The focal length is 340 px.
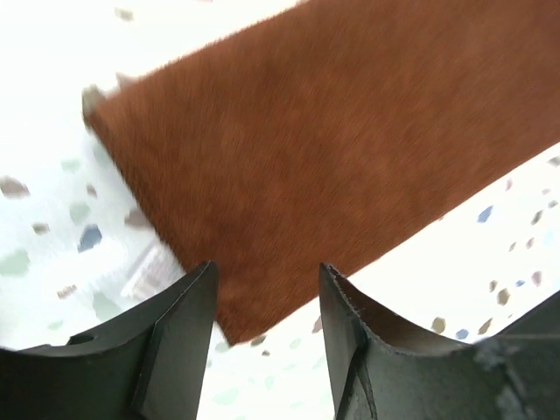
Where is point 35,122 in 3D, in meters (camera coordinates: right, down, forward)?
(-0.112, -0.040, 0.151)

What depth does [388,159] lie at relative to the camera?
8.09 inches

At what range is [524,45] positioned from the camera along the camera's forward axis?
21.6cm

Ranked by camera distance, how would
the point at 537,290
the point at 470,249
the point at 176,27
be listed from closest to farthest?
the point at 176,27, the point at 470,249, the point at 537,290

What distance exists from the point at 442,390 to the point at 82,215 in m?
0.175

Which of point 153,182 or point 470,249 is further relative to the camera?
point 470,249

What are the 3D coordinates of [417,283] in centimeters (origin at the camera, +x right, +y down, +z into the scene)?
(10.0, 5.4, 25.8)

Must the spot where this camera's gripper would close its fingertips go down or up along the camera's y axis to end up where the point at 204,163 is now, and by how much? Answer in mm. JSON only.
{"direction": "up", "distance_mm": 49}

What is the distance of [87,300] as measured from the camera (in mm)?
179

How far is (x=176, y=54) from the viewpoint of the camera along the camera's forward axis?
163mm

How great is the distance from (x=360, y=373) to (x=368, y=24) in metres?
0.174

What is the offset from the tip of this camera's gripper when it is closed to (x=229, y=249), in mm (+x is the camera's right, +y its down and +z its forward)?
(-22, -4, 37)

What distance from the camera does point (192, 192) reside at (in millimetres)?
171

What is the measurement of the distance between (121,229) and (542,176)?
0.312 meters

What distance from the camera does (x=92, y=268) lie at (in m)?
0.176

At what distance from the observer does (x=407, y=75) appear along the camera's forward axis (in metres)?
0.194

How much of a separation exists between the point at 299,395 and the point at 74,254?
0.589ft

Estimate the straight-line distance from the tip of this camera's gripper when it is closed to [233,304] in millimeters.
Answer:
52

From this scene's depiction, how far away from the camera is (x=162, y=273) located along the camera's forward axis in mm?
189

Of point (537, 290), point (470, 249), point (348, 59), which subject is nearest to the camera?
point (348, 59)

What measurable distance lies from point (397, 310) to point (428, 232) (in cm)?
6.4

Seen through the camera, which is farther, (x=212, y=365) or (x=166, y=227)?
(x=212, y=365)

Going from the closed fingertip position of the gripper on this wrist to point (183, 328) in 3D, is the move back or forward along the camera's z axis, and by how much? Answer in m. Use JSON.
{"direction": "back", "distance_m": 0.054}

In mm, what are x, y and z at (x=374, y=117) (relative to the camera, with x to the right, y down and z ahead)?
(51, -55, 195)

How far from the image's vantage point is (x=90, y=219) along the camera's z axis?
0.556 ft

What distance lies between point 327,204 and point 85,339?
0.149 metres

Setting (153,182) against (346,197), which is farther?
(346,197)
